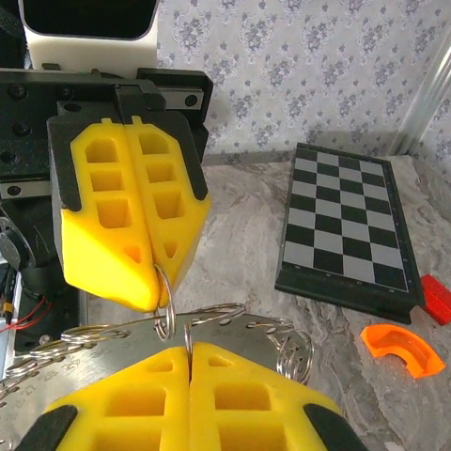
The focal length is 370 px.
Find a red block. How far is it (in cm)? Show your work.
Pixel: (443, 305)
Endpoints: (427, 312), (446, 289)
Size in pixels = sqrt((446 - 427)^2 + (312 - 289)^2) = 30 px
Actual size ≈ 3.9 cm
Depth = focal length * actual size / size in pixels = 370 * 3.9 / 30 = 48.1 cm
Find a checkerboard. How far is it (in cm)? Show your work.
Pixel: (346, 239)
Endpoints: (285, 219), (410, 244)
Size in pixels = sqrt((410 - 285)^2 + (244 - 219)^2) = 127 px
Actual size ≈ 18.1 cm
Depth = focal length * actual size / size in pixels = 370 * 18.1 / 127 = 52.7 cm
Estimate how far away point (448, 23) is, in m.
0.689
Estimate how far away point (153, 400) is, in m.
0.072
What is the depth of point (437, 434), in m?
0.374
